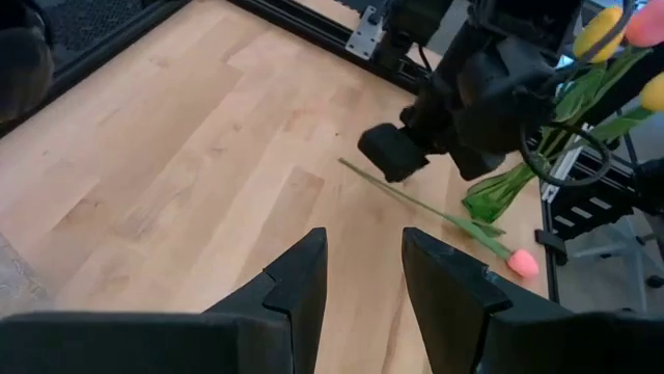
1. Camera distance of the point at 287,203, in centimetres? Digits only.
44.1
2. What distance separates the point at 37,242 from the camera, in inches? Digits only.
12.9
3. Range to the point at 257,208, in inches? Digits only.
16.7
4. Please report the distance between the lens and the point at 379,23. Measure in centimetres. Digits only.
71.4
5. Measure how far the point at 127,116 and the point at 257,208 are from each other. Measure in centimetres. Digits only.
20.8
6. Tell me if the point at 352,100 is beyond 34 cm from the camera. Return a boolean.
True
